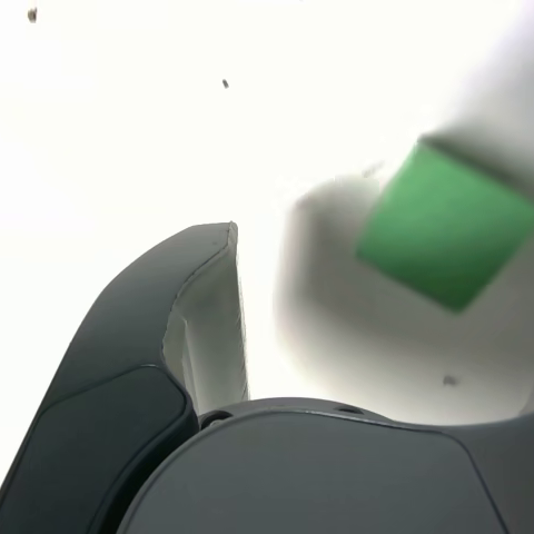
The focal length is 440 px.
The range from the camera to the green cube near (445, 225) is 13.3 cm.
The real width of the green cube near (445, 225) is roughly 4.2 cm.
